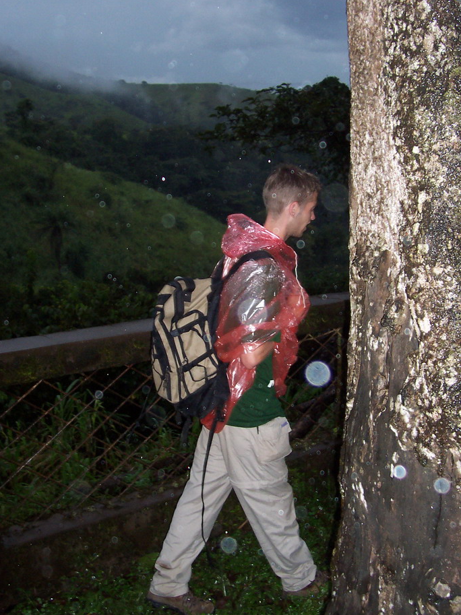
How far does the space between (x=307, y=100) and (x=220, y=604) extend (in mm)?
5397

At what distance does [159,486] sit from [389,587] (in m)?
1.73

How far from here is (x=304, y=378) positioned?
4.88m

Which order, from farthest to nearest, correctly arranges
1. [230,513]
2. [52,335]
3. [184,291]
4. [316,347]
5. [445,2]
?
1. [316,347]
2. [230,513]
3. [52,335]
4. [184,291]
5. [445,2]

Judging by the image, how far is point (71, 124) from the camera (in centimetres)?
1558

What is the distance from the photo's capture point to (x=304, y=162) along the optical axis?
9.07m

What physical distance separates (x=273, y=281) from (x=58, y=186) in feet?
39.7

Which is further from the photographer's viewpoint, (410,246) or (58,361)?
(58,361)

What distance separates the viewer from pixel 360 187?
1638 mm

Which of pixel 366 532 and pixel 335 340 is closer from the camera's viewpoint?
pixel 366 532

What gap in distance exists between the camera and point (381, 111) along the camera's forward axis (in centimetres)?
153

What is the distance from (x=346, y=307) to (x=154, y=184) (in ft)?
37.4

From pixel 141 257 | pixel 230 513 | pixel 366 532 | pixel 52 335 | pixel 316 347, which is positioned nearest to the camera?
pixel 366 532

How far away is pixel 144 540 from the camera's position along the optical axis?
299cm

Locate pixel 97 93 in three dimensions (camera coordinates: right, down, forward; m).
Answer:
(-4.54, -7.29, 20.03)

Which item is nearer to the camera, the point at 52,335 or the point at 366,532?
the point at 366,532

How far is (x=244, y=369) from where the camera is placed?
230cm

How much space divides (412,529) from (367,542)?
196mm

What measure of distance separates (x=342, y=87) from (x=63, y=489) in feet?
17.1

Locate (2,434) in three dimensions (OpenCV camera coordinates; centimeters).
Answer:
(-156, 87, 402)

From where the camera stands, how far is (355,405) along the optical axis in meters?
1.71

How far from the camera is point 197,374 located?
2270 mm

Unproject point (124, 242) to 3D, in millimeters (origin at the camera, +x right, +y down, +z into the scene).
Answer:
(-2304, -1420, 12765)
